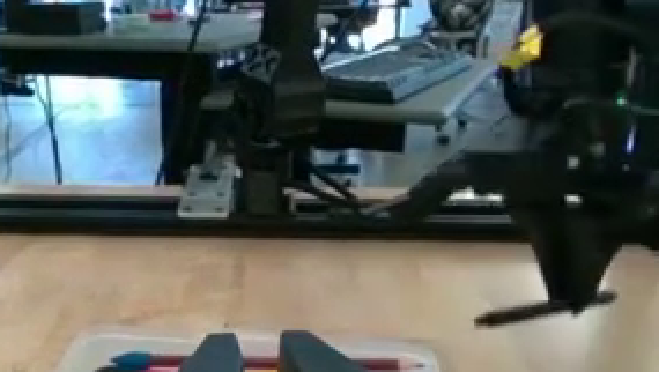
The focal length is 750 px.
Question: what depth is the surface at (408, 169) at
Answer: ~109.4 centimeters

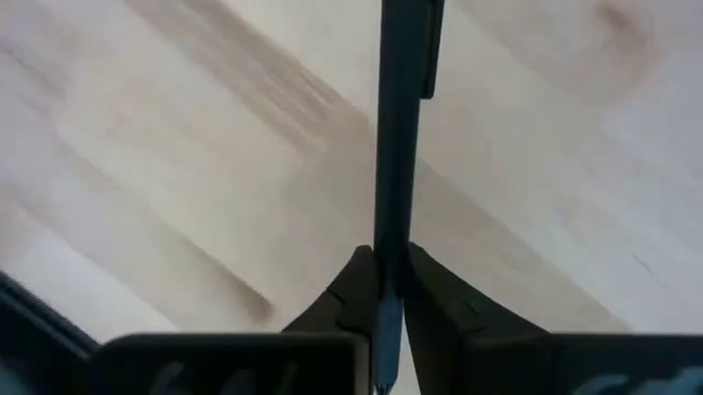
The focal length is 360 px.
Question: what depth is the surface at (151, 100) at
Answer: ~14.4 centimeters

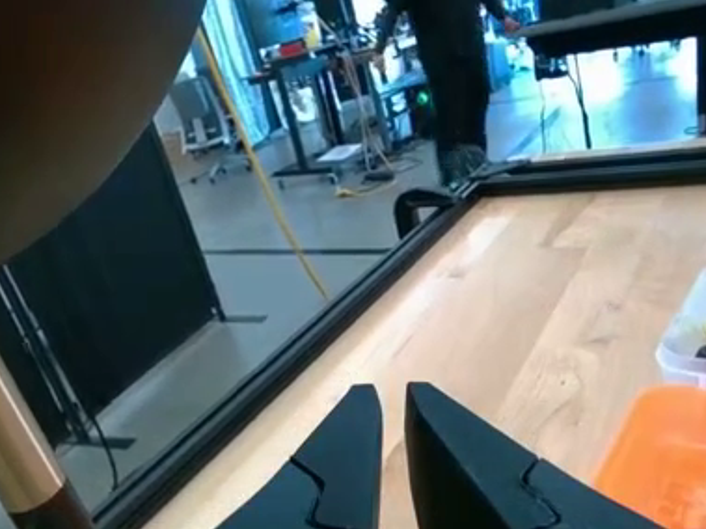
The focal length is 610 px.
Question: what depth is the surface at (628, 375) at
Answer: ~37.5 centimeters

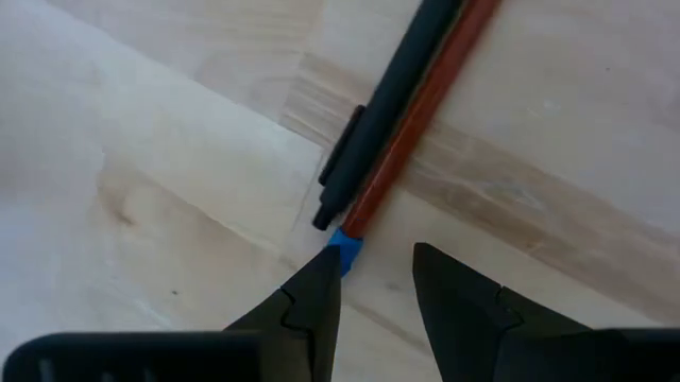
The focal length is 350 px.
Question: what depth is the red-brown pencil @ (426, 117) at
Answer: ~10.0 centimeters

